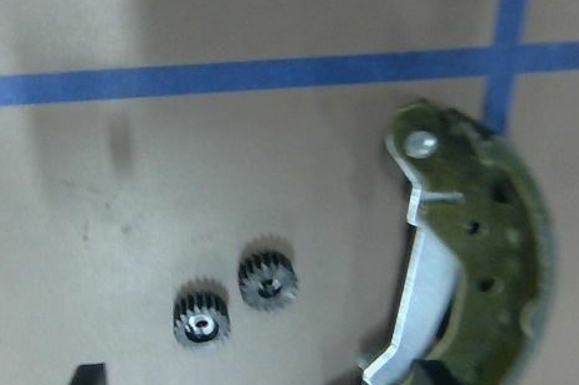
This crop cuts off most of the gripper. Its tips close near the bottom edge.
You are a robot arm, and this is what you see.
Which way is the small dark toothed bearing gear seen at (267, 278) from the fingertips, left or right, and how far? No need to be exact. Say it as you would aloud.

nine millimetres to the right

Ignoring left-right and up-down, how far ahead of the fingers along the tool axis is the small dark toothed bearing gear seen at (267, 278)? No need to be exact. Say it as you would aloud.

sixty-three millimetres

